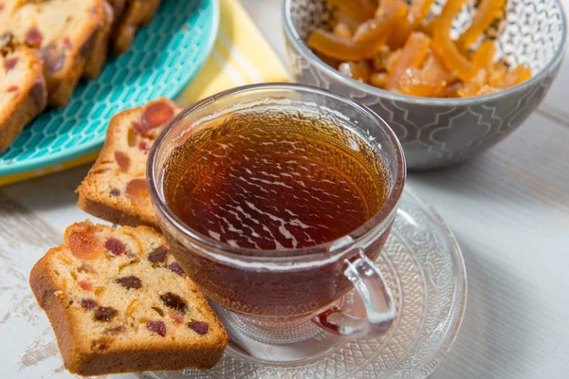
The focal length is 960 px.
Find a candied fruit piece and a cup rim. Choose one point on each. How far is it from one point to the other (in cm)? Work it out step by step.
Candied fruit piece: at (339, 46), depth ≈ 45.1 cm
Cup rim: at (277, 253), depth ≈ 31.2 cm
Offset across the image ≈ 9.3 cm
Depth offset = 45.1 - 31.2 = 13.9 cm
Straight-line distance = sqrt(offset across the image^2 + depth offset^2) = sqrt(9.3^2 + 13.9^2) = 16.7 cm
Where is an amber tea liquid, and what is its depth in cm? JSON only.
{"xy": [274, 180], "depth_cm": 36.2}
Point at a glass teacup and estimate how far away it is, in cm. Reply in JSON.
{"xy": [299, 267], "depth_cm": 31.4}
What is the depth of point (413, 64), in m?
0.443
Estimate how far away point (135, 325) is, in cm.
34.4
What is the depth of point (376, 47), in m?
0.453
